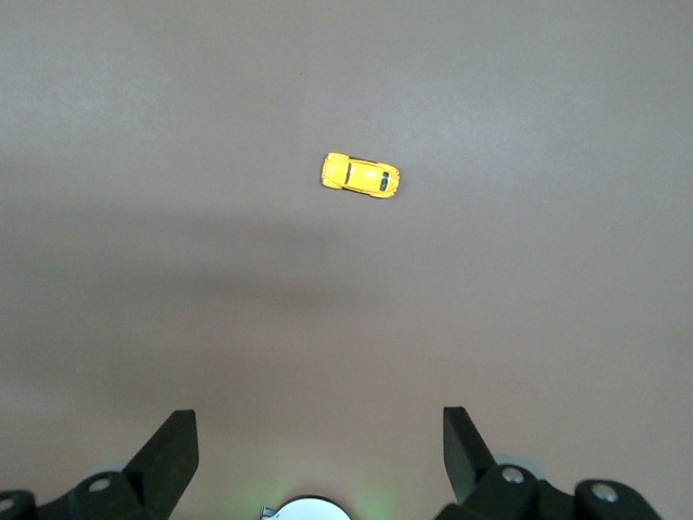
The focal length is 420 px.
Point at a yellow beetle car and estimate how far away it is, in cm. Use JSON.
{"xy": [362, 173], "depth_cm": 54.3}
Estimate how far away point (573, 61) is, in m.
0.539
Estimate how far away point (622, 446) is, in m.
0.648
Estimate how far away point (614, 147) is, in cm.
55.9
